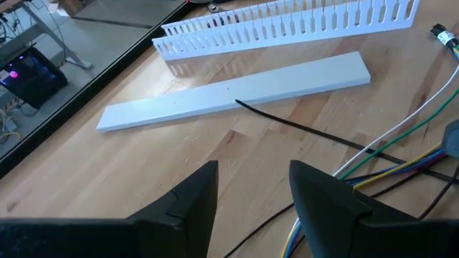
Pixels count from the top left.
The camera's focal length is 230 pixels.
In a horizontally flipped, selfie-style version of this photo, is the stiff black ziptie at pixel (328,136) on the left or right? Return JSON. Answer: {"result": "left"}
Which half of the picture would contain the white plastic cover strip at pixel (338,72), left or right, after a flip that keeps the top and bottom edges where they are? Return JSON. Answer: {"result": "left"}
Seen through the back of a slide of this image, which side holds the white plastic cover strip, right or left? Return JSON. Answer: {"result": "left"}
